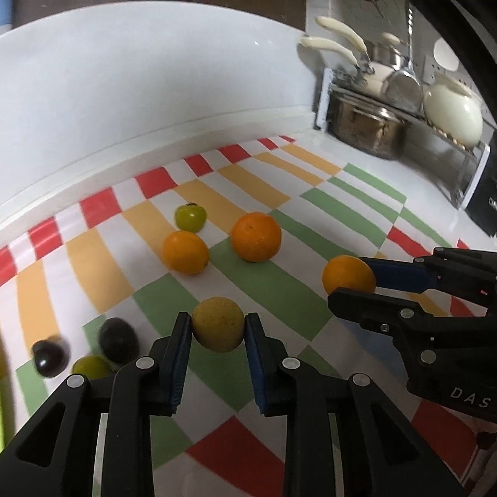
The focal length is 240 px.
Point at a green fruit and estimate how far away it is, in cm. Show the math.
Location: (190, 217)
Edge pixels: (174, 213), (205, 220)
Apparent size = sqrt((205 - 174)**2 + (220 - 213)**2) = 32 px
True size ~ 2.9 cm
Distance from the camera = focal length * true size / apparent size = 240 * 2.9 / 32 = 21.8 cm
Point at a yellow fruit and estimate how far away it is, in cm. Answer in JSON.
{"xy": [217, 324], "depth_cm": 11.0}
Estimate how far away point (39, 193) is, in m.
0.201
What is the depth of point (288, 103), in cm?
39.6
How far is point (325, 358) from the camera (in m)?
0.139
